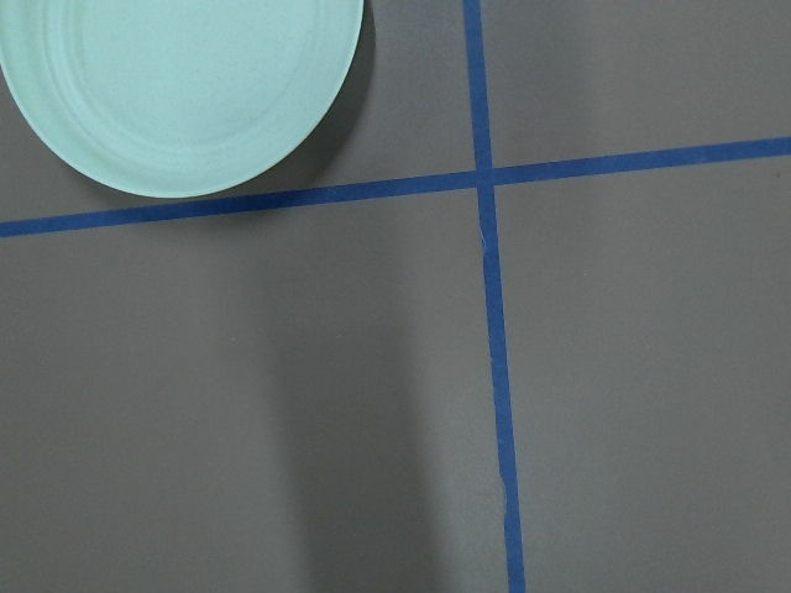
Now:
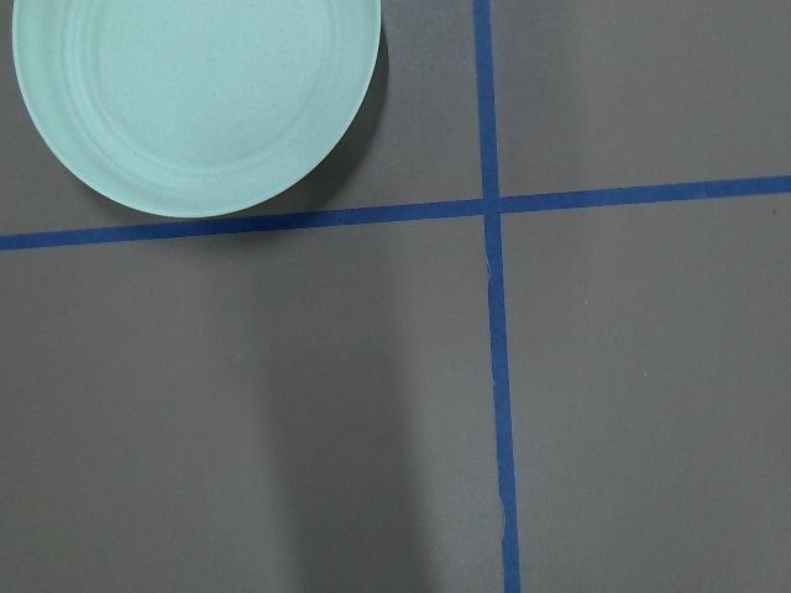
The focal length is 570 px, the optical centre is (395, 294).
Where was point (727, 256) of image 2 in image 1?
[730, 222]
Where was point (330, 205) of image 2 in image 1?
[320, 182]
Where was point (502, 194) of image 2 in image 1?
[495, 165]
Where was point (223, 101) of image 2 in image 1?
[208, 79]
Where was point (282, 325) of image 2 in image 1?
[275, 305]
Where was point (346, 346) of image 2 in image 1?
[340, 325]
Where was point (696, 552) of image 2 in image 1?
[703, 528]
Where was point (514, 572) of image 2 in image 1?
[517, 551]
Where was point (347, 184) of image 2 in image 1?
[337, 160]
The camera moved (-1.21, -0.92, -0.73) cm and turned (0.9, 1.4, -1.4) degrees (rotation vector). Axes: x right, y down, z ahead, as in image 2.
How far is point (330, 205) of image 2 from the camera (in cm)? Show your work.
Match in image 1: (320, 182)
Lens distortion: small
Without the rotation = (320, 182) rotated by (-0.9, -1.4, 1.4) degrees = (309, 189)
Parallax in x = 309 - 330 = -21 px
Pixels from centre = 309 - 395 = -86 px
Depth = (focal length * move right - pixels from centre * move ahead) / parallax = (570 * (-1.21) - (-86) * (-0.73)) / (-21) = (-689.7 - 62.78) / (-21) = -752.48 / (-21) = 35.8 cm
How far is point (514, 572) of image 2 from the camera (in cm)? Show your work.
Match in image 1: (517, 551)
Lens distortion: small
Without the rotation = (517, 551) rotated by (-0.9, -1.4, 1.4) degrees = (497, 563)
Parallax in x = 497 - 514 = -17 px
Pixels from centre = 497 - 395 = 102 px
Depth = (focal length * move right - pixels from centre * move ahead) / parallax = (570 * (-1.21) - 102 * (-0.73)) / (-17) = (-689.7 - (-74.46)) / (-17) = -615.24 / (-17) = 36.2 cm
